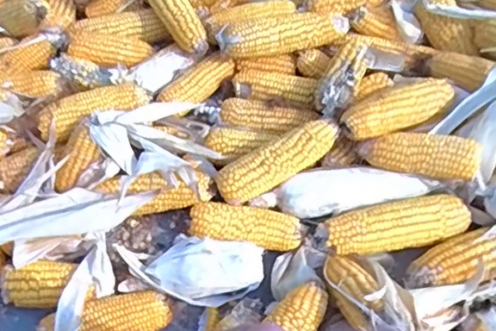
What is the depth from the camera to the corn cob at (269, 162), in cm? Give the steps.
Opposite edges: (218, 192), (338, 128)
Actual span parallel to the image plane ≈ 16.1 cm
Span in pixels = √((338 - 218)² + (192 - 128)²) = 136 px
Focal length ≈ 530 px
Depth = focal length · actual span / span in pixels = 530 · 16.1 / 136 = 62.7 cm
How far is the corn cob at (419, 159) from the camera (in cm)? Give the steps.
Opposite edges: (357, 149), (481, 160)
Actual span parallel to the image plane ≈ 14.5 cm
Span in pixels = √((481 - 357)² + (160 - 149)²) = 124 px
Depth = focal length · actual span / span in pixels = 530 · 14.5 / 124 = 62.0 cm
